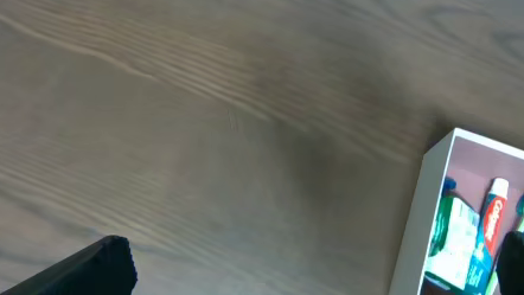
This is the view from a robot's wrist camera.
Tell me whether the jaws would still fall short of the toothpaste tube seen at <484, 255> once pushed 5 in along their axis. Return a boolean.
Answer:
true
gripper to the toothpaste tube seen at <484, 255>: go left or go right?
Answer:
right
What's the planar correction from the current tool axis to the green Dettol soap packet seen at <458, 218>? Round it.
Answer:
right: 0.16 m, then down: 0.20 m
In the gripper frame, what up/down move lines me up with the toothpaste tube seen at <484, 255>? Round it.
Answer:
down: 0.25 m
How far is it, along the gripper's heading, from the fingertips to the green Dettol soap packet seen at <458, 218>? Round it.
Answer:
0.25 m
